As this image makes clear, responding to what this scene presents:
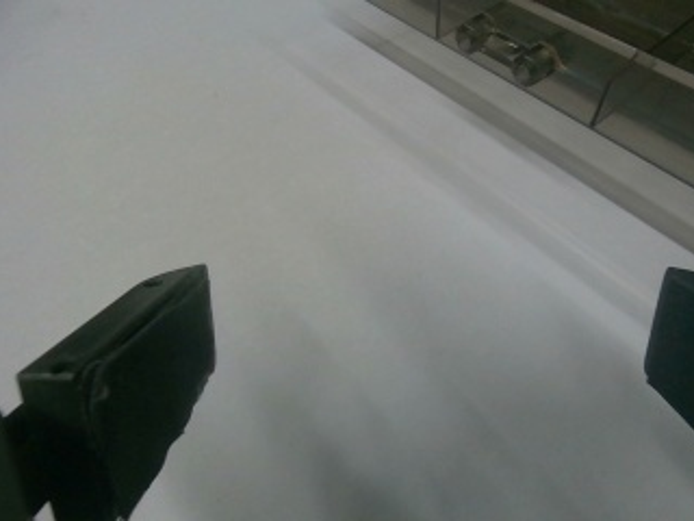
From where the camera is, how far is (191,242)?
175 mm

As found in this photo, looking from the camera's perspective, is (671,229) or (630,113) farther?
(671,229)

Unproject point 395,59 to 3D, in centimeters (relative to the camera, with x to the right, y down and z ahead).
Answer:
(2.5, -10.1, 23.5)

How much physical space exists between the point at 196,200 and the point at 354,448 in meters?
0.112

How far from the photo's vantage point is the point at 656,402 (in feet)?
0.428

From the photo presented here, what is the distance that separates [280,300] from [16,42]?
0.223 meters

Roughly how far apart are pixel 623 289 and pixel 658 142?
0.049 meters

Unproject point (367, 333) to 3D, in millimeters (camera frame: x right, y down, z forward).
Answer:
(7, 23, 150)

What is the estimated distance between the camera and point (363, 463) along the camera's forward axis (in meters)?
0.128

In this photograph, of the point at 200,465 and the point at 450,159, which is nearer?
the point at 200,465

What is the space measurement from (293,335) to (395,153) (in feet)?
0.295

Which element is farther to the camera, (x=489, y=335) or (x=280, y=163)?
(x=280, y=163)

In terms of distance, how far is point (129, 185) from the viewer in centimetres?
19.4

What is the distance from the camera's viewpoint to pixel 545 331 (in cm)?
14.6

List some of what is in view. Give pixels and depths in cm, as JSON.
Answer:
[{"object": "box", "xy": [682, 87], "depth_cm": 12.0}, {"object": "metal drawer knob", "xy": [508, 51], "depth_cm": 15.0}]

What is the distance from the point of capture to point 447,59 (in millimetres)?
233

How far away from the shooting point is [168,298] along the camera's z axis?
0.256 ft

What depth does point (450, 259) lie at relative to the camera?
164mm
